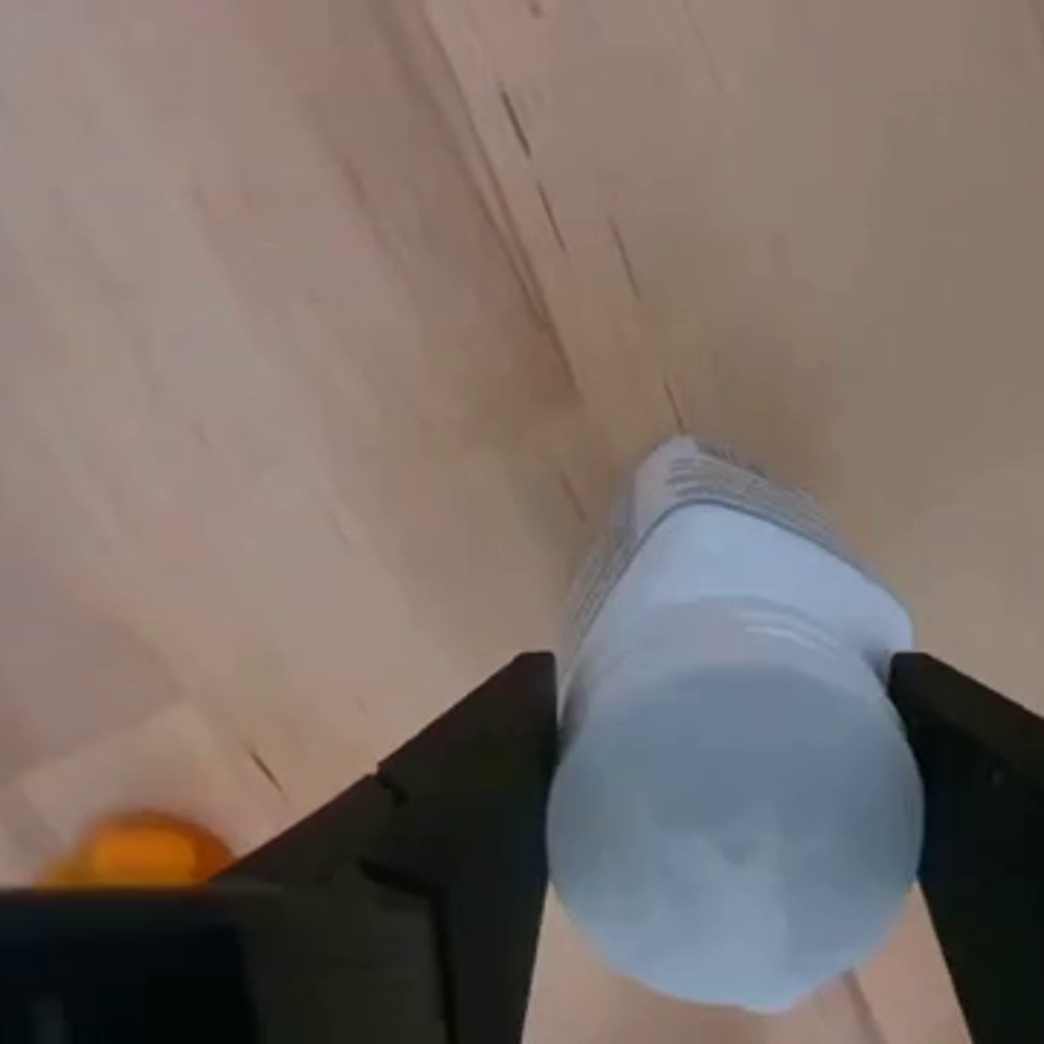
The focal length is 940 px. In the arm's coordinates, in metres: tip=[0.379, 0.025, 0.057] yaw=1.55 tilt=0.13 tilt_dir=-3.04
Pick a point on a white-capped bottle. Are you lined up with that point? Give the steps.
White-capped bottle: pixel (735, 769)
Spot straight below the gripper: (735, 686)
Offset right in the picture: about -0.001 m
Offset up in the picture: about -0.001 m
Picture right, in the arm's axes = (cos(yaw), sin(yaw)) = (cos(1.55), sin(1.55)) = (0.021, 1.000)
Picture up, in the arm's axes = (-sin(yaw), cos(yaw)) = (-1.000, 0.021)
Move = offset right * picture right + offset up * picture up = -0.001 * (0.021, 1.000) + (-0.001) * (-1.000, 0.021) = (0.001, -0.001) m
Target = tip + move = (0.379, 0.025) + (0.001, -0.001) = (0.380, 0.024) m
Length of the move = sqrt(0.001^2 + (-0.001)^2) = 0.001 m
Lined up (within 0.02 m)? 0.001 < 0.02, so yes
